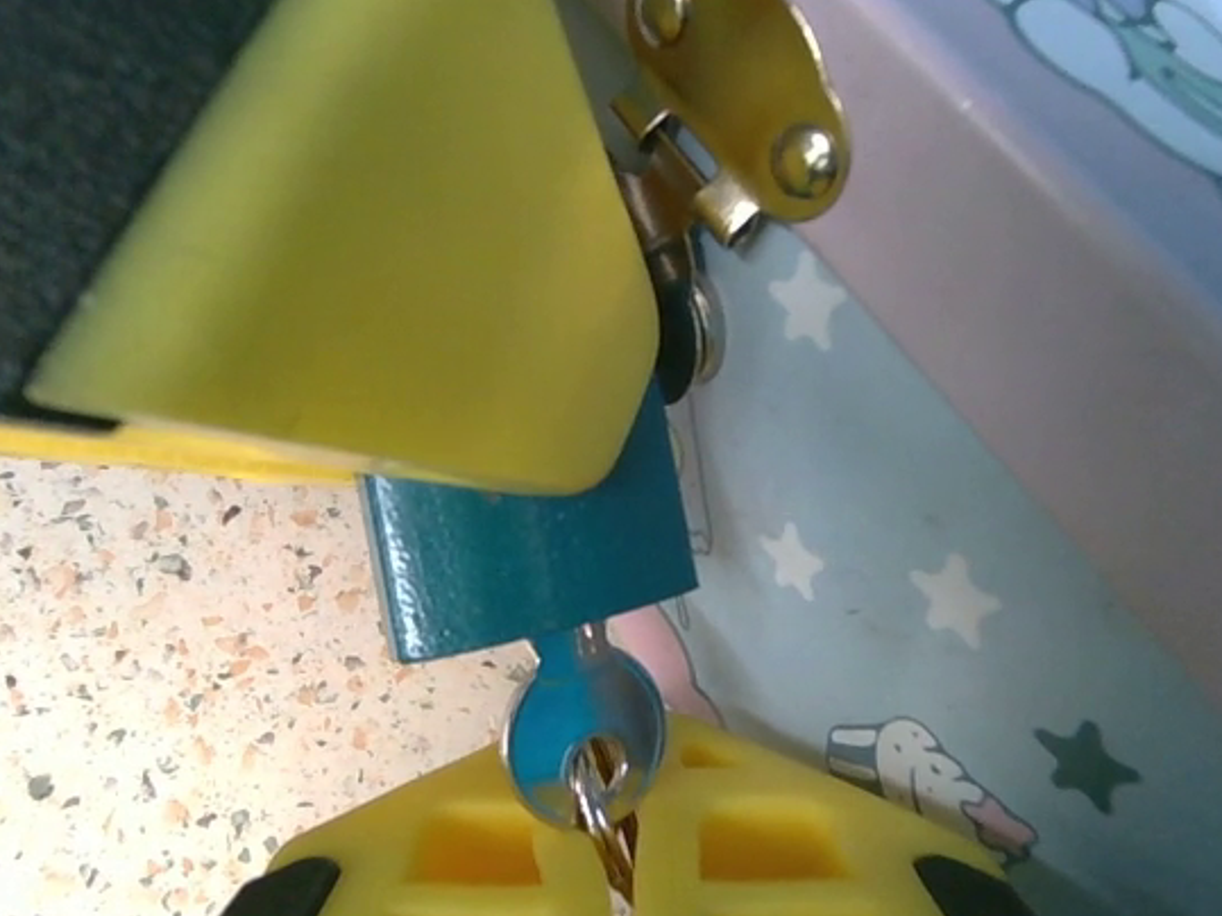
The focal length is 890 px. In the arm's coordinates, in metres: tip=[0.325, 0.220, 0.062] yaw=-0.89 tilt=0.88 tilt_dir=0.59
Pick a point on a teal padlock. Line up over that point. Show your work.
Teal padlock: pixel (477, 570)
Where the gripper would land: (621, 762)
Error right in the picture ≈ -0.014 m
Error up in the picture ≈ 0.011 m
Picture right, in the arm's axes = (cos(yaw), sin(yaw)) = (cos(-0.89), sin(-0.89)) = (0.629, -0.777)
Picture up, in the arm's axes = (-sin(yaw), cos(yaw)) = (0.777, 0.629)
Move = error right · picture right + error up · picture up = -0.014 · (0.629, -0.777) + 0.011 · (0.777, 0.629) = (0.000, 0.018) m
Goal = tip + move = (0.325, 0.220) + (0.000, 0.018) = (0.325, 0.238) m
Length of the move = √(0.000² + 0.018²) = 0.018 m
Lined up before the move (within 0.02 m)? 0.018 < 0.02, so yes
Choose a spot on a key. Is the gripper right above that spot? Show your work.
Key: pixel (588, 694)
Where the gripper would land: (621, 762)
Error right in the picture ≈ -0.006 m
Error up in the picture ≈ 0.004 m
Picture right, in the arm's axes = (cos(yaw), sin(yaw)) = (cos(-0.89), sin(-0.89)) = (0.629, -0.777)
Picture up, in the arm's axes = (-sin(yaw), cos(yaw)) = (0.777, 0.629)
Move = error right · picture right + error up · picture up = -0.006 · (0.629, -0.777) + 0.004 · (0.777, 0.629) = (-0.001, 0.007) m
Goal = tip + move = (0.325, 0.220) + (-0.001, 0.007) = (0.324, 0.227) m
Length of the move = √((-0.001)² + 0.007²) = 0.007 m
Lined up (within 0.02 m)? 0.007 < 0.02, so yes
